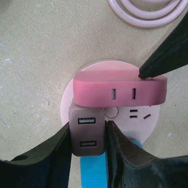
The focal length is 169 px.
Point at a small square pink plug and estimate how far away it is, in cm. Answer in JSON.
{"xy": [87, 134], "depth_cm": 12.1}
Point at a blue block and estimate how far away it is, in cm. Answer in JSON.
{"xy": [93, 172], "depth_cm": 16.1}
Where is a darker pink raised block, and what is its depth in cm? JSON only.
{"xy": [119, 90], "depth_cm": 10.3}
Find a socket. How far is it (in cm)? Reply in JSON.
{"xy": [146, 123], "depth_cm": 17.2}
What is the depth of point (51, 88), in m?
0.185
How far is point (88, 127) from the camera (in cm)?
12.0
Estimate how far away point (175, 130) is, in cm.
21.1
